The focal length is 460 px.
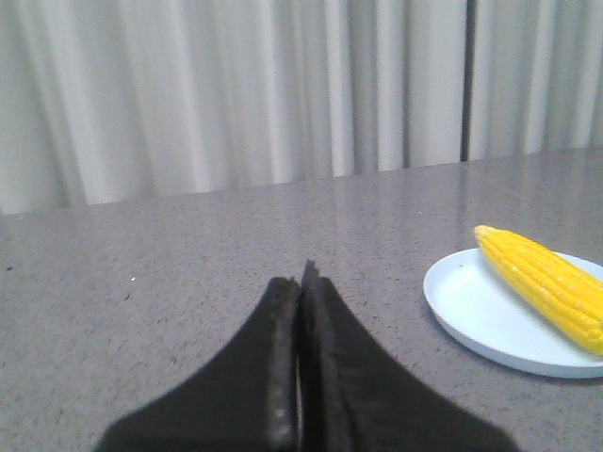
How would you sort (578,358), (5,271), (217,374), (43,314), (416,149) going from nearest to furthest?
(217,374), (578,358), (43,314), (5,271), (416,149)

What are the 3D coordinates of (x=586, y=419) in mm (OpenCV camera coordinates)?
(185, 139, 301)

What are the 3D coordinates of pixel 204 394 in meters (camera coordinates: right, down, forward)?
(-0.014, 0.027, 0.067)

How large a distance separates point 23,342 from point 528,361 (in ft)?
1.38

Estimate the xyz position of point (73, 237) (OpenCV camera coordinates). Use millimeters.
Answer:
(-309, 44, 626)

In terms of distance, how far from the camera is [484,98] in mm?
833

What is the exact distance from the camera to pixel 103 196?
74.5 centimetres

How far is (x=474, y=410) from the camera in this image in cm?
31.4

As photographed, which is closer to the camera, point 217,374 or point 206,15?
point 217,374

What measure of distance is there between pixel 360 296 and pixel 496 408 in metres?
0.16

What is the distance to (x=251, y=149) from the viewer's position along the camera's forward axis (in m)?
0.79

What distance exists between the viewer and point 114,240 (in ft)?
2.00

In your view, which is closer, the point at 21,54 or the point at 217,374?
the point at 217,374

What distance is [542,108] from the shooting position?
856 mm

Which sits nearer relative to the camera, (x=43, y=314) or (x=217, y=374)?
(x=217, y=374)

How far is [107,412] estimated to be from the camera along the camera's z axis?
0.33 m

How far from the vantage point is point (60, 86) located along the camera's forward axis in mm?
686

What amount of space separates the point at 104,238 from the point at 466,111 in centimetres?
64.1

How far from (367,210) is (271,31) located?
310mm

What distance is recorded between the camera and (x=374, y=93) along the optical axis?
2.618 ft

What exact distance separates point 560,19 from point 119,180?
0.80 meters

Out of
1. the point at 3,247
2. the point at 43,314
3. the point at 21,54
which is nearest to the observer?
the point at 43,314

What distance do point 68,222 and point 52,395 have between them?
0.38m
